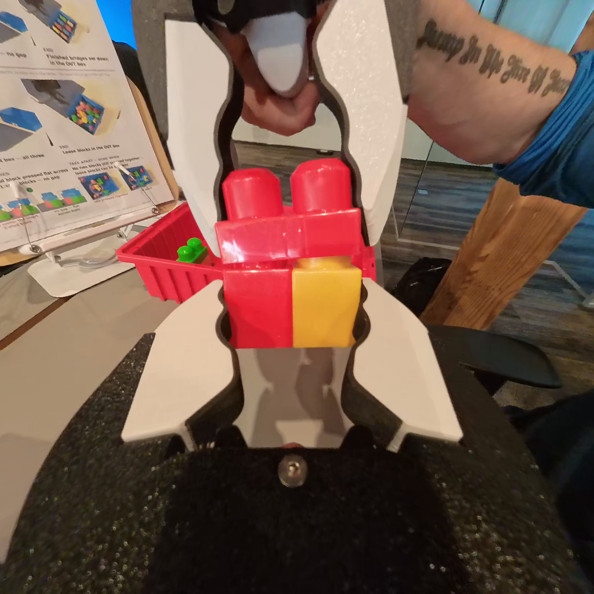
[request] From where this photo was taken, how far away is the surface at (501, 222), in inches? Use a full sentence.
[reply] The depth of the surface at (501, 222) is 28.7in.
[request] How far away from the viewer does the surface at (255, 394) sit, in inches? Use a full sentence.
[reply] The z-distance from the camera to the surface at (255, 394) is 13.5in.
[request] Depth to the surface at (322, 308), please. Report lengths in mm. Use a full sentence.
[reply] The z-distance from the camera to the surface at (322, 308) is 116mm.
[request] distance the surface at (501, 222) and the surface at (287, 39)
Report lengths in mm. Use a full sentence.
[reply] Between the surface at (501, 222) and the surface at (287, 39), the distance is 868mm.
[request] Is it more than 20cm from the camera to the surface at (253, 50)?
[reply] No.
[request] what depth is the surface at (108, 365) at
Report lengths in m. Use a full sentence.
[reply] The surface at (108, 365) sits 0.365m from the camera.
